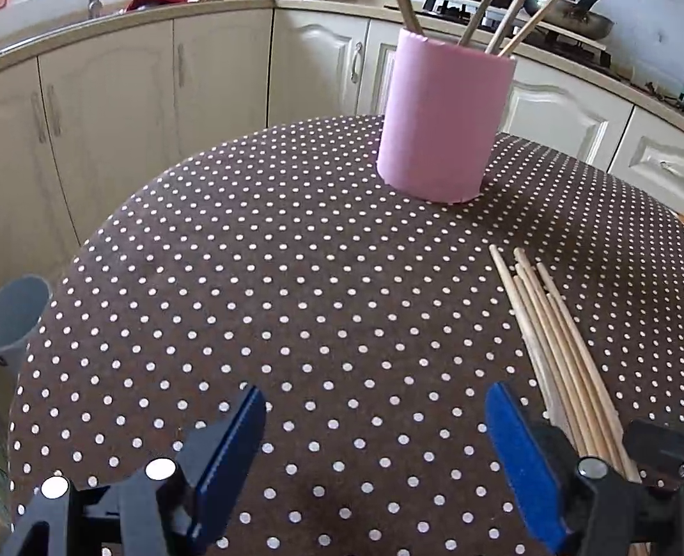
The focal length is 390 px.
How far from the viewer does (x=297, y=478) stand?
4.79 inches

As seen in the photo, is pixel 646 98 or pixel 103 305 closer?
pixel 103 305

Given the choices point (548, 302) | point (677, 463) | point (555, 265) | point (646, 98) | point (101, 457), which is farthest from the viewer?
point (646, 98)

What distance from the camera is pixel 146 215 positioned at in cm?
22.6

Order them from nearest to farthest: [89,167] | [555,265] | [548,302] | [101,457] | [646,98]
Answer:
[101,457] < [548,302] < [555,265] < [646,98] < [89,167]

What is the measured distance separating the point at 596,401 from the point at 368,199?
0.183m

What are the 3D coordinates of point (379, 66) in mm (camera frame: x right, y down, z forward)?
(104, -651, 1090)

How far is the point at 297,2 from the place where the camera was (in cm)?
109.4

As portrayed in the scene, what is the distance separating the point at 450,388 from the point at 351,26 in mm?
1229

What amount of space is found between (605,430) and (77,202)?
1.190m

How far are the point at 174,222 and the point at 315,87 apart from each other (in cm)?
121.0

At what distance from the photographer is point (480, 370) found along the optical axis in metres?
0.163

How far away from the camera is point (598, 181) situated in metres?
0.350

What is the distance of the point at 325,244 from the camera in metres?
0.218

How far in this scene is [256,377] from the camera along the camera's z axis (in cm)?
15.1

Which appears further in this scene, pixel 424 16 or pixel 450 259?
pixel 424 16

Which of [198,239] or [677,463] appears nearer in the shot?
[677,463]

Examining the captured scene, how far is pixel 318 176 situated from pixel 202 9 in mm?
1059

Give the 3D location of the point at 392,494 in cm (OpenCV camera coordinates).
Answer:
(1.6, 7.4, 12.0)

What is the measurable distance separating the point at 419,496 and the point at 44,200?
1.105m

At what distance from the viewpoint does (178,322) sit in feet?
0.548

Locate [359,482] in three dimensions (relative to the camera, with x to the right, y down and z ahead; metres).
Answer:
(0.005, 0.070, 0.123)

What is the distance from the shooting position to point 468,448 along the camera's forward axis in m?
0.134
